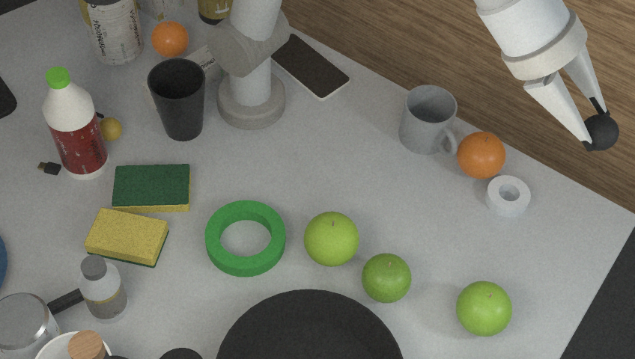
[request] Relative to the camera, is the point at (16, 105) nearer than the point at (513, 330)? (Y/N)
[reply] N
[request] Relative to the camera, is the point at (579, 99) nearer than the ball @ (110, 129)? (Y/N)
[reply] N
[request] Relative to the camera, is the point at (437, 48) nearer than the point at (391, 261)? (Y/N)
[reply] N
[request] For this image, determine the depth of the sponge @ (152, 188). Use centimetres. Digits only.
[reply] 110.1
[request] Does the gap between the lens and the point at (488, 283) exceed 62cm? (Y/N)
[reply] Y
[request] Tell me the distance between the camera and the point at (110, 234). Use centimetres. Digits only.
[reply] 105.0
